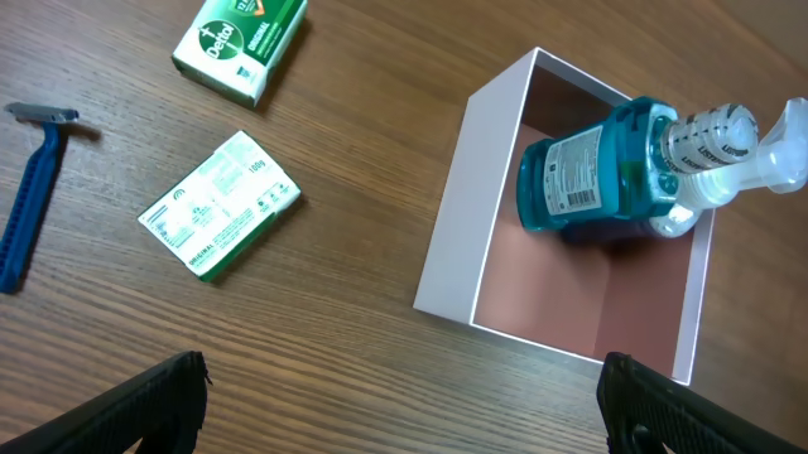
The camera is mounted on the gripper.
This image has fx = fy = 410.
From the lens, the blue razor seen at [30, 189] is about 24.2 centimeters away.
The sideways correction needed to align the end effector with the blue razor seen at [30, 189] is 22.3 centimeters left.
